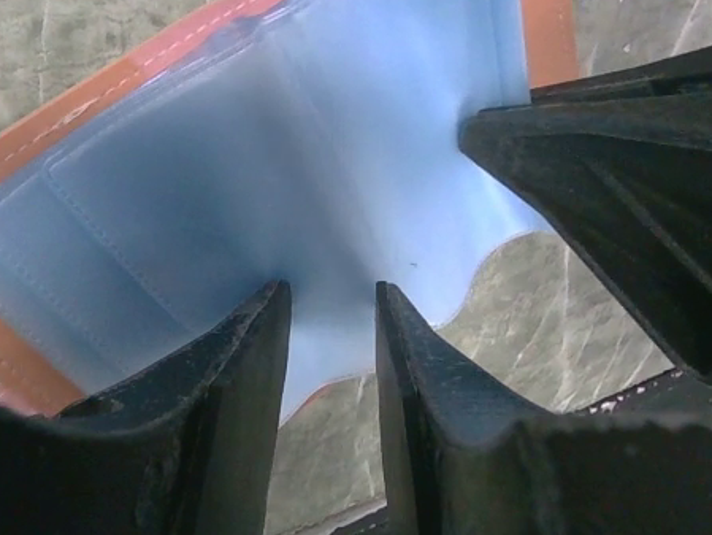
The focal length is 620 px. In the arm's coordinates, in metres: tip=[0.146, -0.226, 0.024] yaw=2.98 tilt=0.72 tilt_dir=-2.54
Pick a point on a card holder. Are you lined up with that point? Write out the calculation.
Card holder: at (290, 154)
Spot straight below the gripper: (339, 283)
Gap right in the image: about -0.012 m
Gap up in the image: about 0.036 m
Image right, in the arm's axes = (cos(yaw), sin(yaw)) = (cos(2.98), sin(2.98)) = (-0.987, 0.161)
Image up, in the arm's axes = (-sin(yaw), cos(yaw)) = (-0.161, -0.987)
Move = gap right * image right + gap up * image up = -0.012 * (-0.987, 0.161) + 0.036 * (-0.161, -0.987) = (0.006, -0.037) m
New position = tip + move = (0.146, -0.226) + (0.006, -0.037) = (0.152, -0.263) m
Length of the move = sqrt(0.006^2 + (-0.037)^2) = 0.037 m
Lined up (within 0.02 m)? 0.037 >= 0.02, so no
